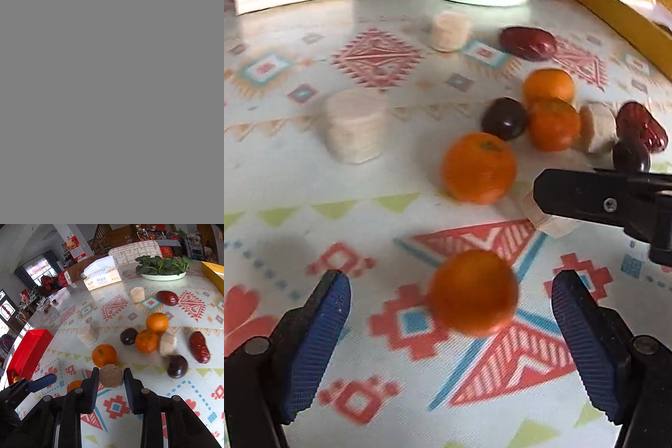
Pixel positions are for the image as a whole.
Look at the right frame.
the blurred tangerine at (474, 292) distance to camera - 119mm
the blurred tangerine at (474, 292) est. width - 34mm
